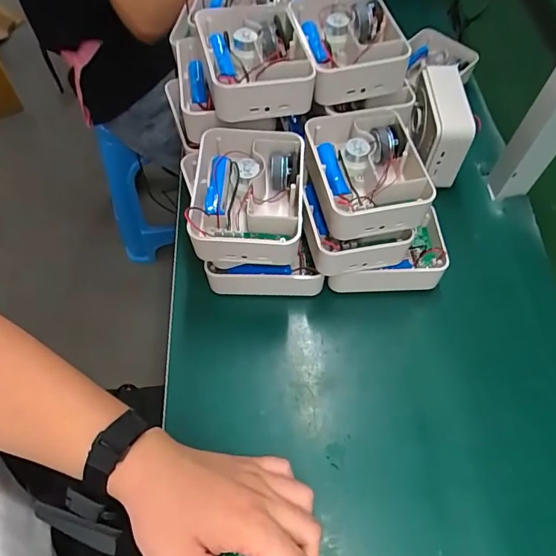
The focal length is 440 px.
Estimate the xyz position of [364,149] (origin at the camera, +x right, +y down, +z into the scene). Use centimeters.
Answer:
(8.5, -12.6, 43.1)

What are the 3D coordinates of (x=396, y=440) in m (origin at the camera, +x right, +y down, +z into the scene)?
(0.114, 0.157, 0.409)

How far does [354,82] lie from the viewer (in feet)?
1.45

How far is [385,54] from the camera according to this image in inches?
17.17

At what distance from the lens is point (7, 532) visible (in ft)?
1.15

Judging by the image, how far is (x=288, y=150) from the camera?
0.42 metres

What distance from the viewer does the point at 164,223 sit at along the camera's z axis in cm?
122.8

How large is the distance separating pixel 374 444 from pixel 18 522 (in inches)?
12.45

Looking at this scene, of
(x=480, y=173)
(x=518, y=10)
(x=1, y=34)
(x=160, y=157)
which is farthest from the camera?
(x=1, y=34)

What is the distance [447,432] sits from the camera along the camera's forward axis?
16.26 inches

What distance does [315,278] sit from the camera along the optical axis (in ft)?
1.49

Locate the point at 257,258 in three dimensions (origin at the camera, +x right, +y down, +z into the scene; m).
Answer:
(-0.018, -0.017, 0.398)

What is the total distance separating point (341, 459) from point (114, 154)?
0.92 m

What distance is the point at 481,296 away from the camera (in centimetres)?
49.5

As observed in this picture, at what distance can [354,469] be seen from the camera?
15.64 inches

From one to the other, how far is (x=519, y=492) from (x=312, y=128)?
1.324 feet

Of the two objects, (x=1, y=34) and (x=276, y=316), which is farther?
(x=1, y=34)

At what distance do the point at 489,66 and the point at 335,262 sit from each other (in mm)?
721

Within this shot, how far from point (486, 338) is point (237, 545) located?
0.33 meters

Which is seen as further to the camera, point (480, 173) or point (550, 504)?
point (480, 173)

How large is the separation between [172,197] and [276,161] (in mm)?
767

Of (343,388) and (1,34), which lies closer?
(343,388)

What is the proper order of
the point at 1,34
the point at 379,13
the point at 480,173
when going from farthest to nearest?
the point at 1,34 > the point at 480,173 > the point at 379,13
